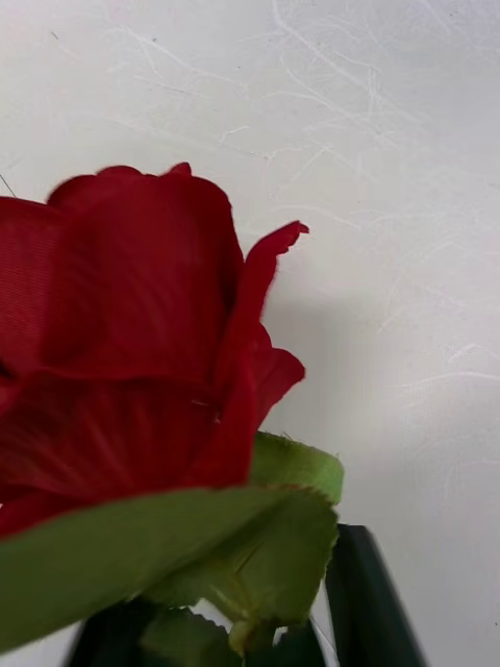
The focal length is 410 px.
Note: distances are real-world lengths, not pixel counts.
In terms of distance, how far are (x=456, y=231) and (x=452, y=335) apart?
1.57 inches

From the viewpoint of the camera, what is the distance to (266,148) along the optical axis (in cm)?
14.9

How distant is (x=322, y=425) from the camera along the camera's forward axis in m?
0.137

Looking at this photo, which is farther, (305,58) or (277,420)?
(305,58)

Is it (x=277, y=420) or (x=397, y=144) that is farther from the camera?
(x=397, y=144)

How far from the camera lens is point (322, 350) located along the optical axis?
5.52 inches

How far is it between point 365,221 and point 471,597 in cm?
13.4

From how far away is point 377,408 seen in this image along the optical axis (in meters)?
0.140

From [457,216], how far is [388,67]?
66 mm

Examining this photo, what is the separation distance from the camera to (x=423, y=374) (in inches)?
5.66

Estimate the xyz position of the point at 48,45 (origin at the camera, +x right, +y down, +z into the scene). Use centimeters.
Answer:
(-7.1, -10.3, 14.4)

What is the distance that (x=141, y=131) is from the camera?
0.143 metres

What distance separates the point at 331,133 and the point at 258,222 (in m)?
0.046

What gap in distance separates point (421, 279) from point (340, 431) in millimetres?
63

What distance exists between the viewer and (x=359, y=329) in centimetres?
14.3

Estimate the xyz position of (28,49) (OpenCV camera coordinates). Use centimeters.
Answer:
(-7.7, -10.0, 14.3)

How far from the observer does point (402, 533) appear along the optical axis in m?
0.135

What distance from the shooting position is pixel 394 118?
157 mm

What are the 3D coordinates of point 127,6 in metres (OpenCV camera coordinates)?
(-0.045, -0.121, 0.150)

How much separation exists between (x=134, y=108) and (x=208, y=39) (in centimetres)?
4.1
